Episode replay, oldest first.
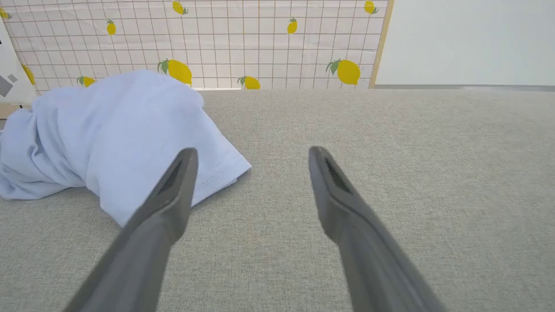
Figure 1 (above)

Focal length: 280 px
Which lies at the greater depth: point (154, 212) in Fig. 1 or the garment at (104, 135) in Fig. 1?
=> garment at (104, 135) in Fig. 1
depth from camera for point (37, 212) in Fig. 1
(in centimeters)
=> 24.5
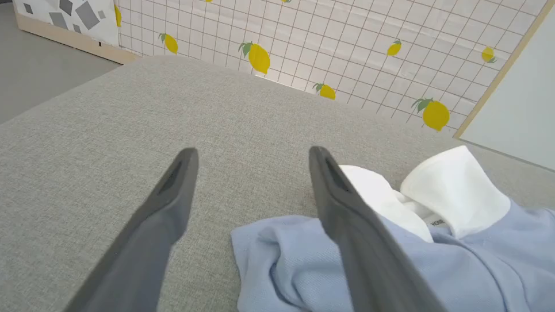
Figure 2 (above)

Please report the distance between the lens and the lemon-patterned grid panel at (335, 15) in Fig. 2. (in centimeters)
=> 82.3
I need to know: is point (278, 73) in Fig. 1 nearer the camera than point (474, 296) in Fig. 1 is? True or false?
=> False.
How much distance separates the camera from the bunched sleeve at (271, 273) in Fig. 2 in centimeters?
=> 18.0
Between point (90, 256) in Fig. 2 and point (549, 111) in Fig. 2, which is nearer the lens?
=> point (90, 256) in Fig. 2
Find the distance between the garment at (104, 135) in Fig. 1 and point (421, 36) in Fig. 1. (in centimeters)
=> 121.9
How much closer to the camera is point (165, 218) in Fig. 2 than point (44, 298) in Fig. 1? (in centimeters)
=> 11.2
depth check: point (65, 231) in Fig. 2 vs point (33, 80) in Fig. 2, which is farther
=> point (33, 80) in Fig. 2
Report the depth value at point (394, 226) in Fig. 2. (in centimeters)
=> 21.1
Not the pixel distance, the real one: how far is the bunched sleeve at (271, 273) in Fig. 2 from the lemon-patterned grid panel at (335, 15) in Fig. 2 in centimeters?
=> 82.6
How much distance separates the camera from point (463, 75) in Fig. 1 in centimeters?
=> 123.8
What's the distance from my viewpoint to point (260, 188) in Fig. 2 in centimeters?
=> 25.2
